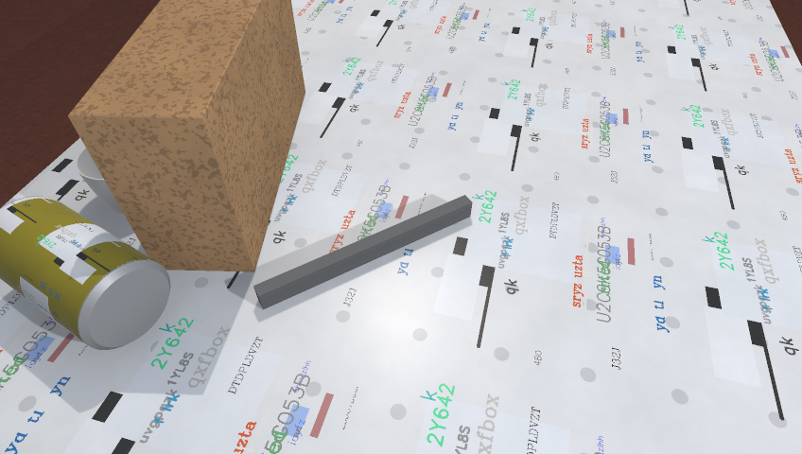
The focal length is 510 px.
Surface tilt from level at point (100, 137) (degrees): 90 degrees
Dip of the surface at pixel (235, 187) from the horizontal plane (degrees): 90 degrees
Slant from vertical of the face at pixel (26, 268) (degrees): 47 degrees
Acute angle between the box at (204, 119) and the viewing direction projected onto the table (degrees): 2 degrees
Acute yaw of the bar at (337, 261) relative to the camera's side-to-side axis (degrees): 31 degrees
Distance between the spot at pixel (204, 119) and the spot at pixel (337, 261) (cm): 14.2 centimeters
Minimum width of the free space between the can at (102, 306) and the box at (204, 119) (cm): 0.8 centimeters
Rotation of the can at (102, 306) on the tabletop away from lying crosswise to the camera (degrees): 32 degrees
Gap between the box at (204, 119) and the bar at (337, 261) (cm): 2.5 centimeters
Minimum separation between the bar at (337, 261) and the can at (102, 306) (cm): 5.7 centimeters
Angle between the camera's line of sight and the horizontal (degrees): 47 degrees
